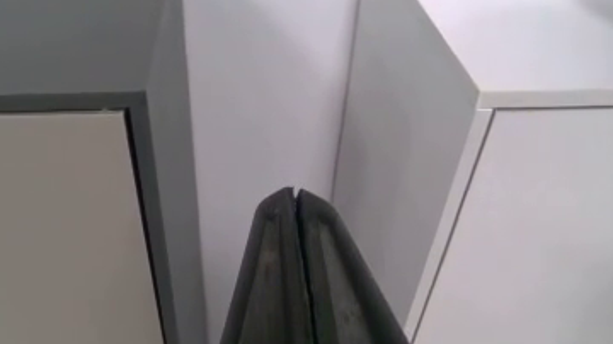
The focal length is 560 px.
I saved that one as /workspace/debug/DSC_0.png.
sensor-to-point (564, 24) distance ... 17.3 inches
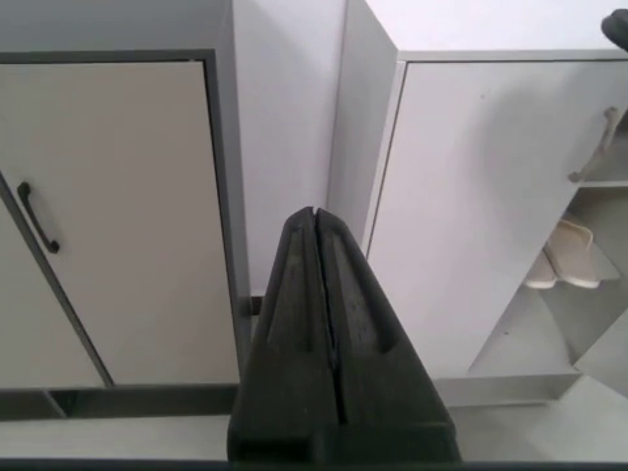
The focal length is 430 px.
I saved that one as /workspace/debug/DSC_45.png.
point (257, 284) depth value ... 44.5 inches
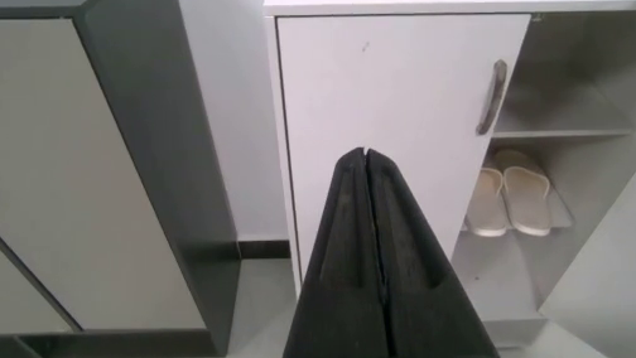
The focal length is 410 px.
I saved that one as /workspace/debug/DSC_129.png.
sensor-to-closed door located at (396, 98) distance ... 20.0 inches
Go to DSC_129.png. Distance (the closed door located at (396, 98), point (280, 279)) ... 30.0 inches
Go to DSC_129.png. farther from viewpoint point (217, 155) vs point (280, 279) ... point (280, 279)
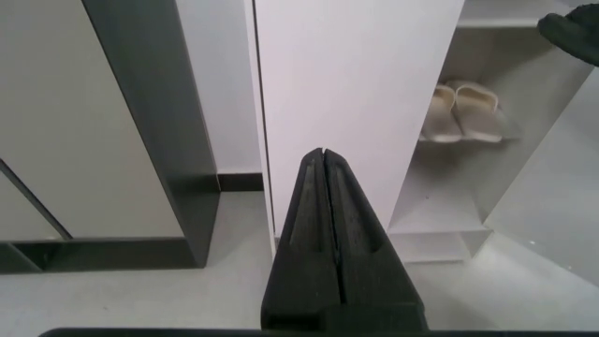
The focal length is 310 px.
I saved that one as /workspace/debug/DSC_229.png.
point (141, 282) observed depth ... 31.7 inches
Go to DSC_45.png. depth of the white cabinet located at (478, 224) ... 25.5 inches
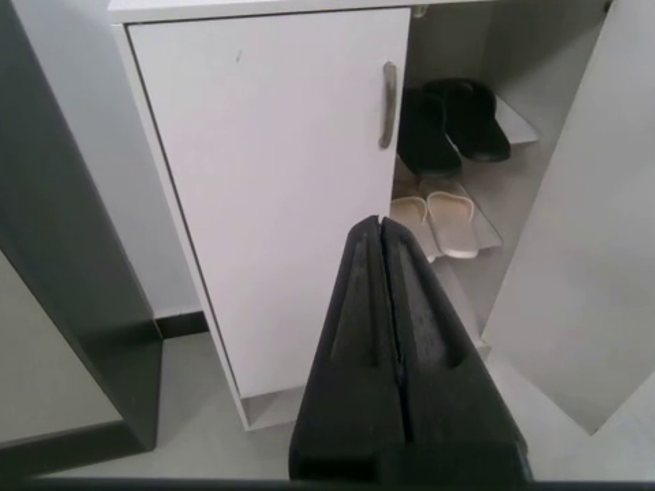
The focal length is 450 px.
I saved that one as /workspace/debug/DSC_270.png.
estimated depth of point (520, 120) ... 28.2 inches
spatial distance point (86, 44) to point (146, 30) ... 13.5 inches
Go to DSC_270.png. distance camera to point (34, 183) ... 24.6 inches
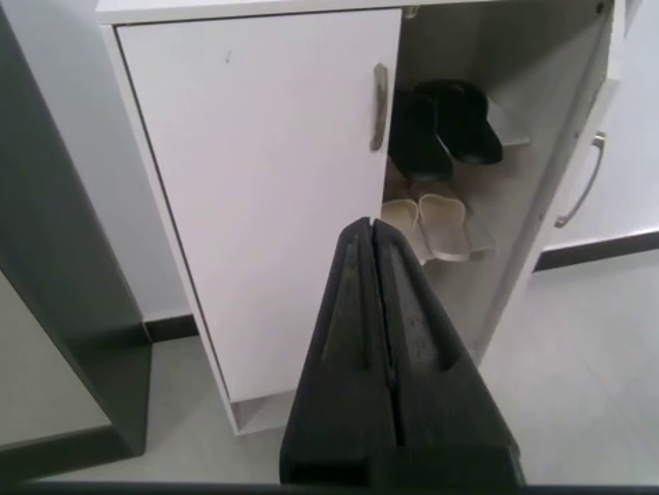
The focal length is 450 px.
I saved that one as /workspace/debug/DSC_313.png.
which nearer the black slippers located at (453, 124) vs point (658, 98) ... the black slippers located at (453, 124)
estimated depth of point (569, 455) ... 38.1 inches
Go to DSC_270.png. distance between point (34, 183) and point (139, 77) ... 11.7 inches
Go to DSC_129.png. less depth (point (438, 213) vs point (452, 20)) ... point (452, 20)
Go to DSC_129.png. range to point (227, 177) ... 39.3 inches
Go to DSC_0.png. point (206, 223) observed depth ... 31.7 inches
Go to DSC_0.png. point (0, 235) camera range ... 15.0 inches
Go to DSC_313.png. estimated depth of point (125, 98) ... 17.7 inches
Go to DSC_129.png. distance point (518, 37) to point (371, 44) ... 6.4 inches
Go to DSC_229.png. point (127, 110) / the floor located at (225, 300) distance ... 20.4 inches
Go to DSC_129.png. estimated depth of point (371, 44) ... 18.0 inches
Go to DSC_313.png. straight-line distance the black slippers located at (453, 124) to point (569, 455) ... 30.7 inches
